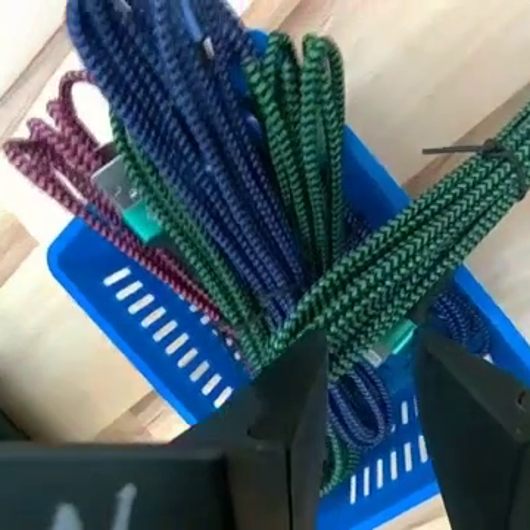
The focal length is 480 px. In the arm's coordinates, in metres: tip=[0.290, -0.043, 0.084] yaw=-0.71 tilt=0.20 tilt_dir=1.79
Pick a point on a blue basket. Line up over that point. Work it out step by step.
Blue basket: pixel (153, 326)
Going straight down, the gripper lands at: (378, 324)
Gap right in the image ≈ -0.090 m
Gap up in the image ≈ -0.021 m
Image right, in the arm's axes = (cos(yaw), sin(yaw)) = (cos(-0.71), sin(-0.71)) = (0.758, -0.652)
Image up, in the arm's axes = (-sin(yaw), cos(yaw)) = (0.652, 0.758)
Move = gap right · image right + gap up · image up = -0.090 · (0.758, -0.652) + (-0.021) · (0.652, 0.758) = (-0.082, 0.043) m
Goal = tip + move = (0.290, -0.043) + (-0.082, 0.043) = (0.208, 0.000) m
Distance to move = √((-0.082)² + 0.043²) = 0.093 m
Lined up before moving (within 0.02 m)? 0.093 ≥ 0.02, so no
